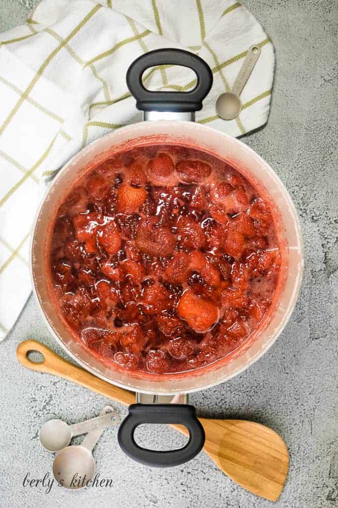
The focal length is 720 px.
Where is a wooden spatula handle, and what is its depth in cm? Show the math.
Position in the image: (70, 372)
Opposite edges: (17, 347), (133, 401)
Span in pixels = sqrt((133 - 17)^2 + (401 - 347)^2) = 128 px
Physical span: about 13.4 cm
Distance = focal length * physical span / span in pixels = 720 * 13.4 / 128 = 75.4 cm
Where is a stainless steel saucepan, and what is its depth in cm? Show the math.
Position in the image: (210, 141)
Opposite edges: (167, 463), (174, 49)
Span in pixels = sqrt((174 - 167)^2 + (463 - 49)^2) = 414 px
Physical span: about 37.1 cm
Distance = focal length * physical span / span in pixels = 720 * 37.1 / 414 = 64.5 cm
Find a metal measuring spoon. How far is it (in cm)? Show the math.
Position in the image: (79, 459)
Opposite edges: (61, 485), (111, 408)
Span in pixels = sqrt((111 - 61)^2 + (485 - 408)^2) = 92 px
Physical span: about 9.7 cm
Distance = focal length * physical span / span in pixels = 720 * 9.7 / 92 = 75.9 cm
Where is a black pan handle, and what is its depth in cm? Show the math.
Position in the image: (171, 96)
Opposite edges: (126, 81), (211, 82)
Span in pixels = sqrt((211 - 126)^2 + (82 - 81)^2) = 85 px
Physical span: about 7.2 cm
Distance = focal length * physical span / span in pixels = 720 * 7.2 / 85 = 61.0 cm
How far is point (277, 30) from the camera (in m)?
0.75
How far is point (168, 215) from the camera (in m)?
0.65
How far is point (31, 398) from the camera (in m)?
0.77
